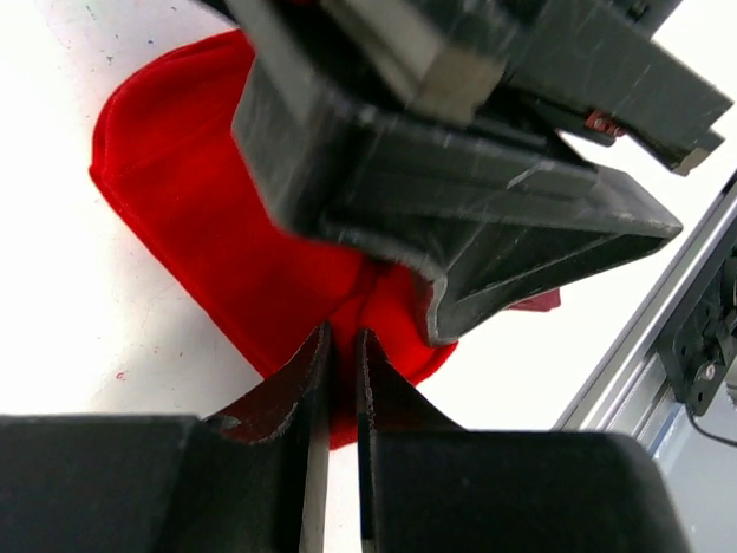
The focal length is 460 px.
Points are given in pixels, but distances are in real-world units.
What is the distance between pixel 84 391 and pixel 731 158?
44.5cm

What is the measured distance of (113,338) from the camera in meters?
0.13

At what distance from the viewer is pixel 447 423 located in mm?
77

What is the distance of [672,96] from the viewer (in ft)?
0.25

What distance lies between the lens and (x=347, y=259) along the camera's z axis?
0.16 metres

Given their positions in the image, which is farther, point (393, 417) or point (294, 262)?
point (294, 262)

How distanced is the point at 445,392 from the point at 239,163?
126mm

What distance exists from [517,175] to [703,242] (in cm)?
33.9

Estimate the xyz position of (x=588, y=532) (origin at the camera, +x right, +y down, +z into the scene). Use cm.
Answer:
(1.4, 1.6, 2.9)

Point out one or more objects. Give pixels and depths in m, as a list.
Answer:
- red sock [201, 207]: 0.145 m

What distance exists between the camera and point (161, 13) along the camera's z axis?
0.14m

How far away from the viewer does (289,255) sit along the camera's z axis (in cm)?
15.4

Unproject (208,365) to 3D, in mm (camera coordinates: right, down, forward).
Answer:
(-51, 29, 147)

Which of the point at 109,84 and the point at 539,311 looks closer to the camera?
the point at 109,84

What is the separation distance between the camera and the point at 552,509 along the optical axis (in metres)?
0.03

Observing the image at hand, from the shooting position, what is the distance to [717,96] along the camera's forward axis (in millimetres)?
82

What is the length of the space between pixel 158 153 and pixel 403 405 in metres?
0.11

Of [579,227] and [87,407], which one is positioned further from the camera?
[87,407]
